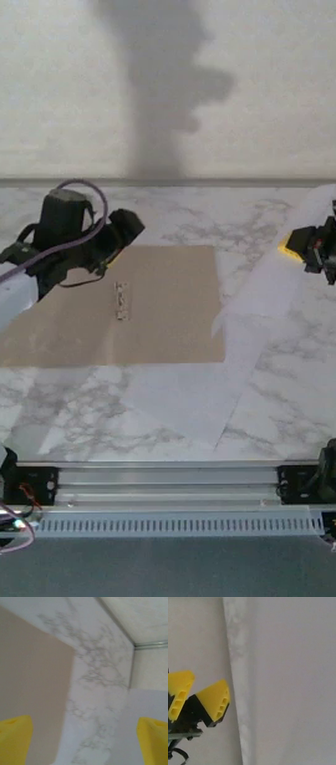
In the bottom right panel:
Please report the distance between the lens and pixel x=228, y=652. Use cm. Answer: 90.0 centimetres
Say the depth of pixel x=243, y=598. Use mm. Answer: 754 millimetres
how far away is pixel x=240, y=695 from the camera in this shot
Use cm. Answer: 84.9 centimetres
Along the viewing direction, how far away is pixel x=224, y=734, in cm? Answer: 90.7 centimetres
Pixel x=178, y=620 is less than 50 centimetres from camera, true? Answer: No
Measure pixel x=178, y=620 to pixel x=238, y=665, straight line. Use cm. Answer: 26.9 centimetres
